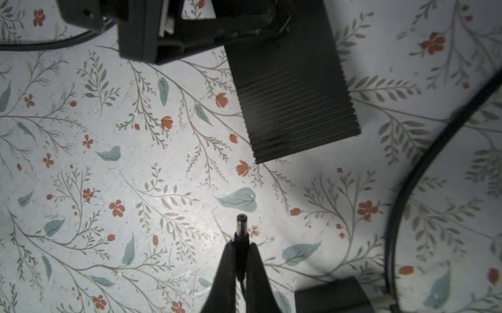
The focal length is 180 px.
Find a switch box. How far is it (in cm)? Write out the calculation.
Position in the image: (293, 103)
Edges: (236, 92), (340, 62)
Apparent size = √((340 − 236)² + (92 − 62)²) = 108 px
Actual size ≈ 6.5 cm
Depth = focal length × actual size ÷ apparent size = 180 × 6.5 ÷ 108 = 10.8 cm
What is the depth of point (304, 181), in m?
0.137
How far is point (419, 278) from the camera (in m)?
0.125
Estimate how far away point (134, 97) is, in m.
0.161
